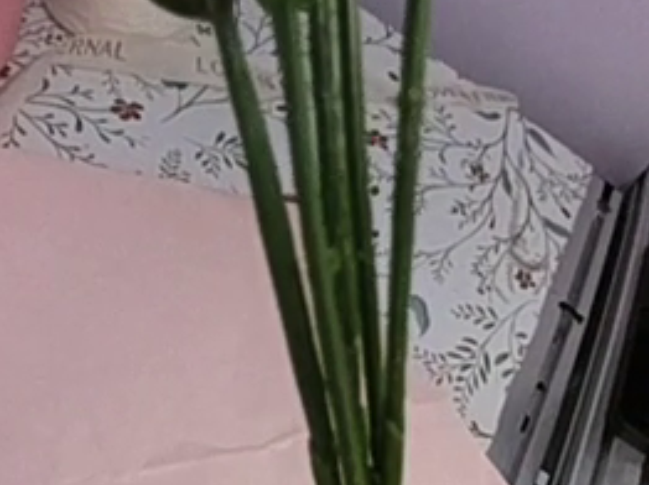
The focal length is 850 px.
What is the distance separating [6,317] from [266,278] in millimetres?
136

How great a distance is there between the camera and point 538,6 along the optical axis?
2.127ft

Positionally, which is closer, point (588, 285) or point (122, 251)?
point (122, 251)

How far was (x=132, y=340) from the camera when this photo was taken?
0.354 m

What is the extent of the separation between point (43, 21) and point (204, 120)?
0.116 meters

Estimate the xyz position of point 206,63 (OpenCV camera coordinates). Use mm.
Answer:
(-73, -110, 510)

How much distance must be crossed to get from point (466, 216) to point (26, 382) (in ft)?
0.966

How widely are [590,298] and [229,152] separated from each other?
0.242 m

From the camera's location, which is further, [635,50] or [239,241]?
[635,50]

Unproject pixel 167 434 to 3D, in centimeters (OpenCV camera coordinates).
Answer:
(-6.3, 7.7, 33.1)

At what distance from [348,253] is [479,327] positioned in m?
0.390

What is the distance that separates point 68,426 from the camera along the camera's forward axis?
0.314 m

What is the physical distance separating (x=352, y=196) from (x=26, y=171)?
1.147 ft

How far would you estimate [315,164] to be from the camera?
71mm

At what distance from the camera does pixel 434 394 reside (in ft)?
1.306

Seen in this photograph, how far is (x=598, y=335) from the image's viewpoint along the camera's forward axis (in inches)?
19.33

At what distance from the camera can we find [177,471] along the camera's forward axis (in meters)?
0.321

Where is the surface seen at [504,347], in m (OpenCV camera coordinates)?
(0.097, 0.058, 0.450)

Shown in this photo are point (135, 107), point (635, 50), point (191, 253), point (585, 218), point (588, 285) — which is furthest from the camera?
point (635, 50)

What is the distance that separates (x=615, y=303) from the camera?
0.521 metres

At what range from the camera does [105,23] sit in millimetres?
463

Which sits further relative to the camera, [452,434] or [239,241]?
[239,241]

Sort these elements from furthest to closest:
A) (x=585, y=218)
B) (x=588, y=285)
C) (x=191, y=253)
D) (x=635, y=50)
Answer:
(x=635, y=50) → (x=585, y=218) → (x=588, y=285) → (x=191, y=253)
